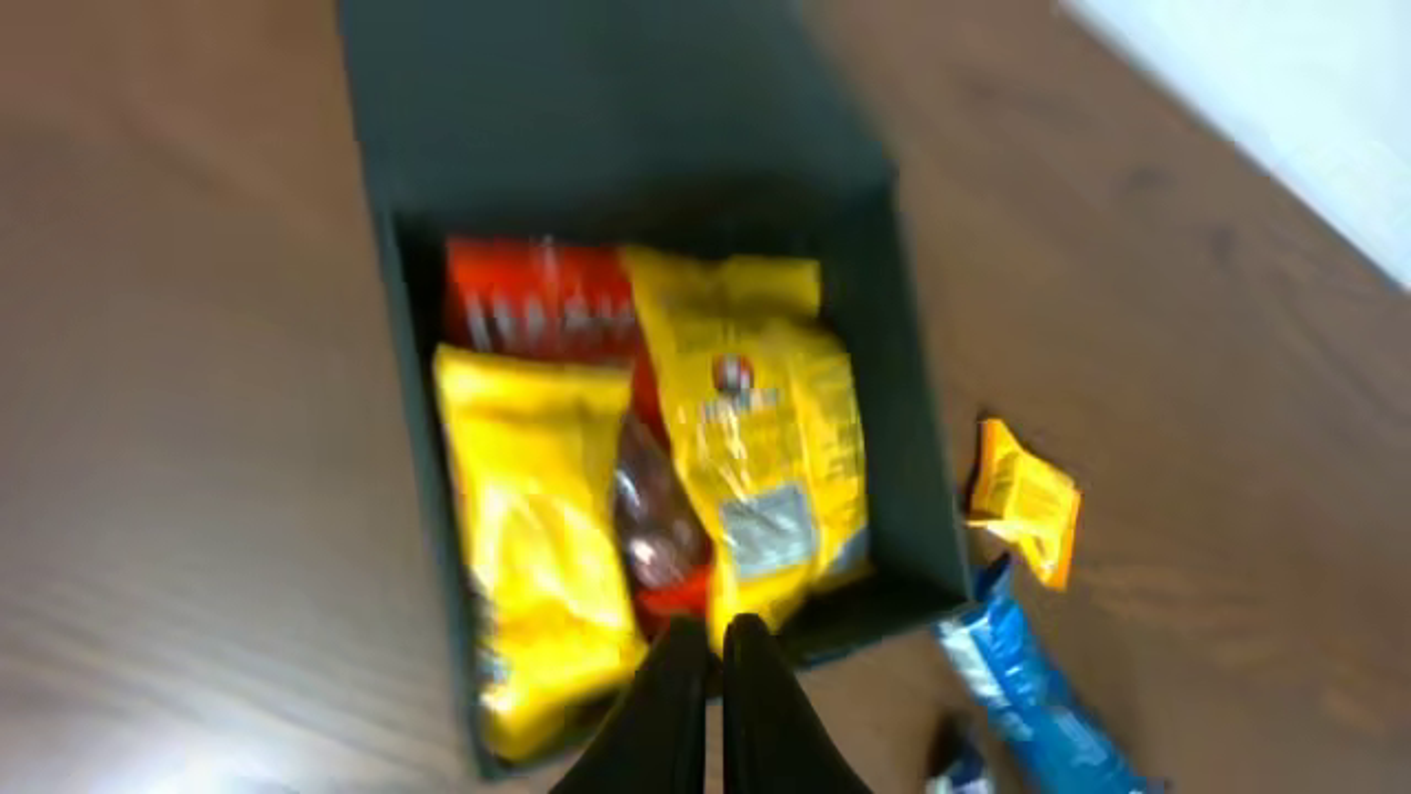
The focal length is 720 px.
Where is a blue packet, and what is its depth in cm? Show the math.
Pixel: (1070, 757)
Edges: (998, 729), (1068, 683)
Apparent span = √((1068 − 998)² + (729 − 683)²) = 84 px
Physical span ≈ 4.3 cm
Distance = focal length × physical span / apparent span = 720 × 4.3 / 84 = 36.9 cm
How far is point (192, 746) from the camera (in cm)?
25.5
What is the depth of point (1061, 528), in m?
0.383
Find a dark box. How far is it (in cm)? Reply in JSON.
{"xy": [752, 151], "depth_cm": 30.2}
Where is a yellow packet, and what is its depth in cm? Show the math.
Pixel: (532, 415)
Edges: (531, 366), (578, 702)
Apparent span = √((578 − 531)² + (702 − 366)²) = 339 px
Physical span ≈ 11.6 cm
Distance = focal length × physical span / apparent span = 720 × 11.6 / 339 = 24.6 cm
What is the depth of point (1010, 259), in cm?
42.7
